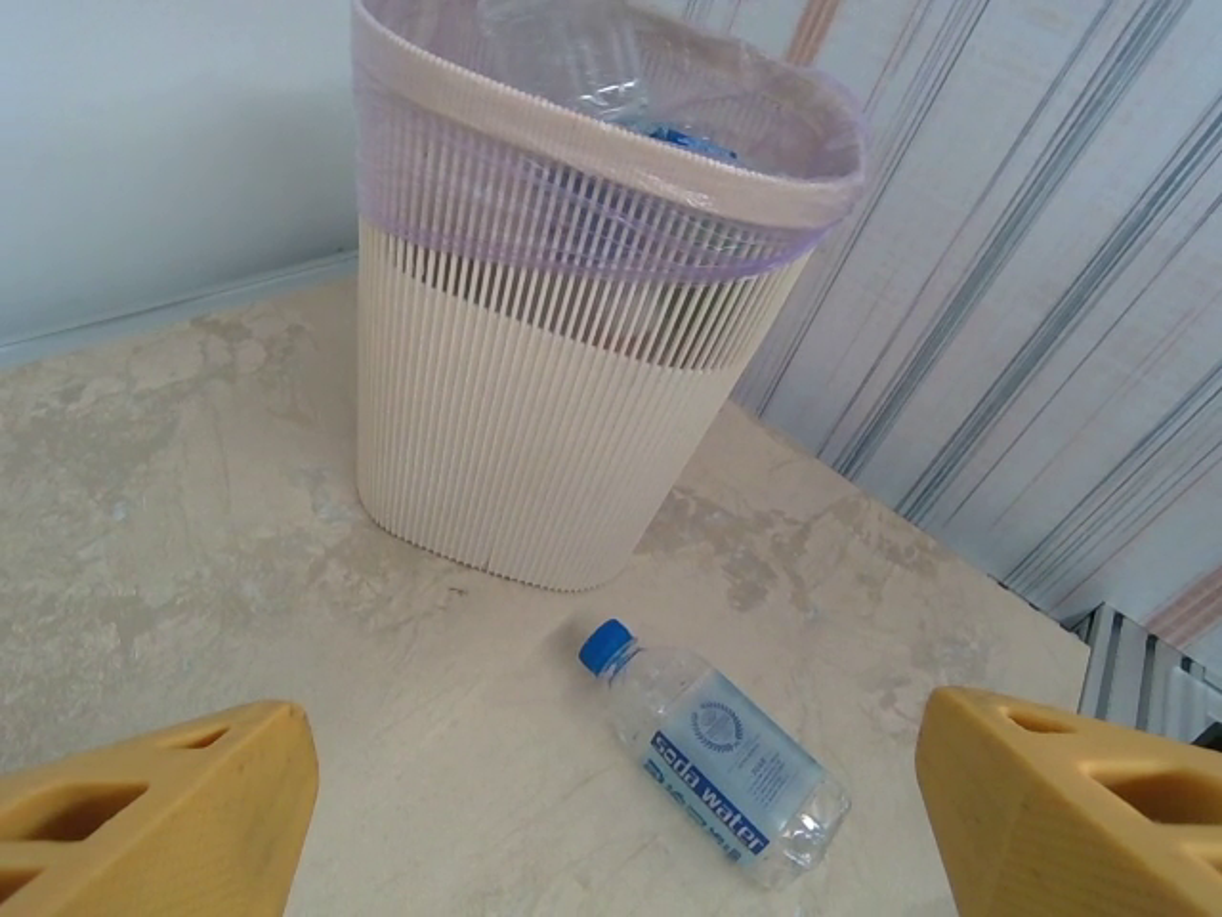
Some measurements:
> Could you tell me the width of the bottle @ (749,784)? Reply in plain English.
A gripper closing on the bottle @ (749,784) needs an opening of about 6.5 centimetres.
> what is distance between the blue cap @ (604,644) and the bottle @ (749,784)
Reply in plain English.
The bottle @ (749,784) lies at a distance from the blue cap @ (604,644) of about 10.8 centimetres.
> Find the distance between the blue cap @ (604,644) and the camera. Reply in plain English.
Relative to the camera, the blue cap @ (604,644) sits at a depth of 42.9 centimetres.
> Tell me the actual length of the bottle @ (749,784). Reply in plain English.
Based on the photo, the length of the bottle @ (749,784) is estimated at 16.3 centimetres.
